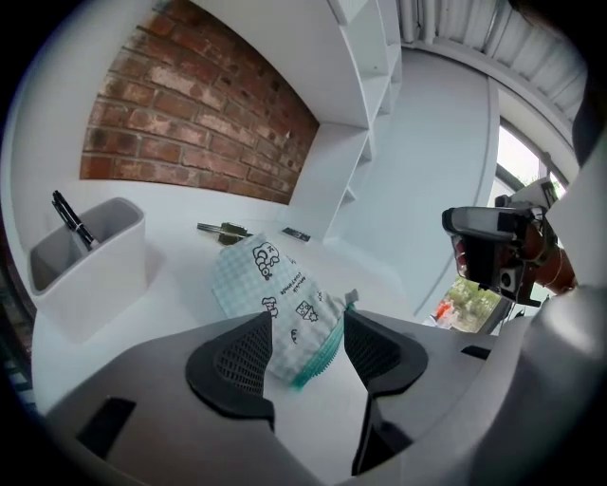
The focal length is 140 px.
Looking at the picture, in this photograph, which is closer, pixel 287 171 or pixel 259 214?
pixel 259 214

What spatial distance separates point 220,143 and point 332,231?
0.687m

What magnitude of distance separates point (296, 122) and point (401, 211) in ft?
2.463

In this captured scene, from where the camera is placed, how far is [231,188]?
472mm

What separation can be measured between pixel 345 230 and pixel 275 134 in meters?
0.643

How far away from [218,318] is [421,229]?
1023 millimetres

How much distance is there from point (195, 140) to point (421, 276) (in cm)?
127.5

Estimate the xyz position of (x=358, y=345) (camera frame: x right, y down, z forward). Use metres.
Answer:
(0.030, 0.062, 0.072)

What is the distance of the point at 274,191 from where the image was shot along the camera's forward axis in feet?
2.207

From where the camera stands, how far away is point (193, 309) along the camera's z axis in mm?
127

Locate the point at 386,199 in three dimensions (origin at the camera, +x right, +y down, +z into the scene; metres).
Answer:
(0.473, -0.256, 0.787)

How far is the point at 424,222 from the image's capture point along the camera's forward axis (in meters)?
0.739

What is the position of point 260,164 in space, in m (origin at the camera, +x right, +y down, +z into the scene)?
(-0.192, -0.314, 0.525)

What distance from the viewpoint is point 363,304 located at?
272 mm

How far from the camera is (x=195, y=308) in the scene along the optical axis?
0.428 ft

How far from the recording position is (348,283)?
33.7cm

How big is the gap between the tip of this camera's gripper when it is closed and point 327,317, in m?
0.072

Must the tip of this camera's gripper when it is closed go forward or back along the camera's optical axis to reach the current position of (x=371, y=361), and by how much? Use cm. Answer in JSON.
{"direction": "back", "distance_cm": 5.2}

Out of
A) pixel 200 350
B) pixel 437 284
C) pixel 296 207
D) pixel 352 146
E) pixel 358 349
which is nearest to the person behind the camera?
pixel 200 350

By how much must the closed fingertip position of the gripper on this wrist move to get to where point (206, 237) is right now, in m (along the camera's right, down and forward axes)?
(-0.228, -0.063, 0.164)

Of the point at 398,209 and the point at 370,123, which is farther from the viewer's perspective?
the point at 398,209

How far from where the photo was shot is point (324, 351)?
130 millimetres

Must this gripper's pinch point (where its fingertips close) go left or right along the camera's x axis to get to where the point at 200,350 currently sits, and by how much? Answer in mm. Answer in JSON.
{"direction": "left", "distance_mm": 52}

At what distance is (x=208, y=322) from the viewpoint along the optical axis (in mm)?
124

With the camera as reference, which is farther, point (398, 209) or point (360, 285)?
point (398, 209)

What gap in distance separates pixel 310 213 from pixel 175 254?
1.657 feet

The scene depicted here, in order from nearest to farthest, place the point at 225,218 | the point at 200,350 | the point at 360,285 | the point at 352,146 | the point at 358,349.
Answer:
the point at 200,350 < the point at 358,349 < the point at 360,285 < the point at 225,218 < the point at 352,146
